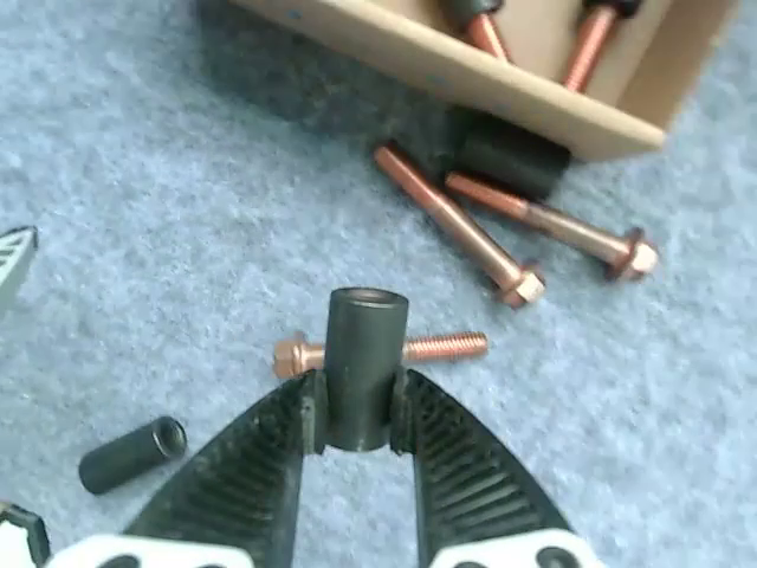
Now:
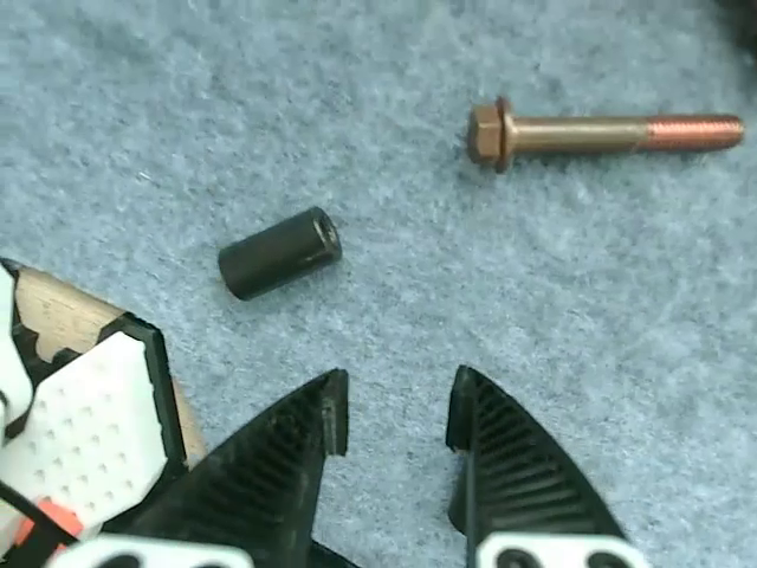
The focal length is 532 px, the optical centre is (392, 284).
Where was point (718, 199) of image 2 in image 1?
[483, 391]
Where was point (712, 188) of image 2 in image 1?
[477, 383]
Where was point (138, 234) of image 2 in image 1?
[21, 441]
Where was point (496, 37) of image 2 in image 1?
[296, 284]
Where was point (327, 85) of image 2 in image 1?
[169, 324]
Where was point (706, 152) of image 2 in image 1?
[467, 357]
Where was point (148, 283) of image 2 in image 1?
[30, 479]
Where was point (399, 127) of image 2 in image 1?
[227, 350]
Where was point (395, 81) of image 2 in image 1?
[222, 318]
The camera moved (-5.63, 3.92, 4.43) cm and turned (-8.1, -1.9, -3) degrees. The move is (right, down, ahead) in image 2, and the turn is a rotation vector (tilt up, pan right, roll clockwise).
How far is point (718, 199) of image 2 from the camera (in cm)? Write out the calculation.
Match in image 1: (483, 391)
Lens distortion: small
With the camera's turn undone = (483, 391) rotated by (8.1, 1.9, 3) degrees = (496, 320)
Disparity in x = 496 - 718 = -222 px
Pixels from centre = 496 - 392 = 104 px
Depth = (focal length * move right - pixels from centre * move ahead) / disparity = (532 * (-5.63) - 104 * 4.43) / (-222) = (-2995.16 - 460.72) / (-222) = -3455.88 / (-222) = 15.6 cm
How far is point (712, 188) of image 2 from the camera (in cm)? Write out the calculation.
Match in image 1: (477, 383)
Lens distortion: small
With the camera's turn undone = (477, 383) rotated by (8.1, 1.9, 3) degrees = (490, 312)
Disparity in x = 490 - 712 = -222 px
Pixels from centre = 490 - 392 = 98 px
Depth = (focal length * move right - pixels from centre * move ahead) / disparity = (532 * (-5.63) - 98 * 4.43) / (-222) = (-2995.16 - 434.14) / (-222) = -3429.3 / (-222) = 15.4 cm
